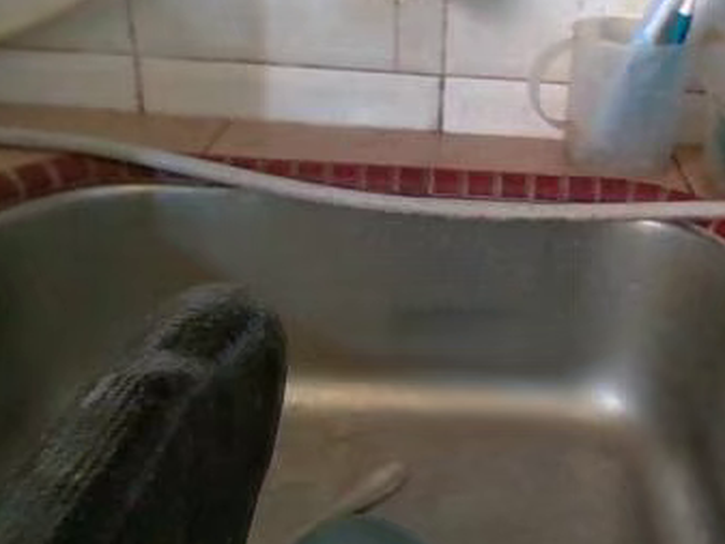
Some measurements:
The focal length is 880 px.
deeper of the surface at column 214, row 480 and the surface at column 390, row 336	The surface at column 390, row 336
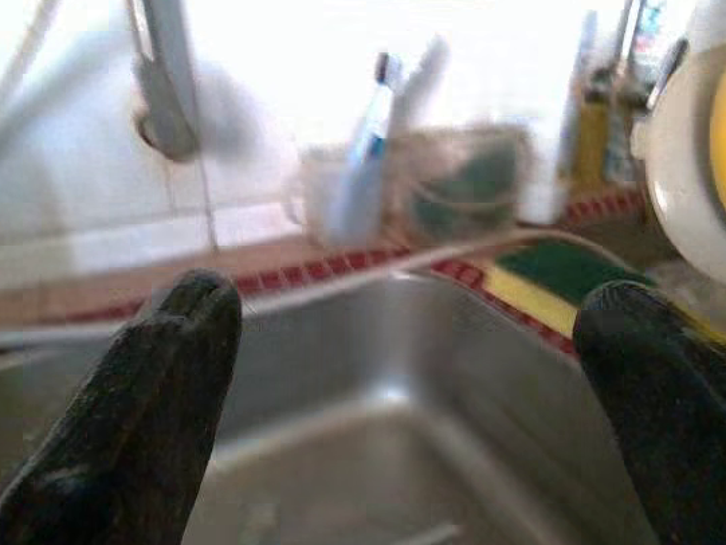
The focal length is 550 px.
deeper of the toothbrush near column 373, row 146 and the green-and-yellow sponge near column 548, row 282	The toothbrush
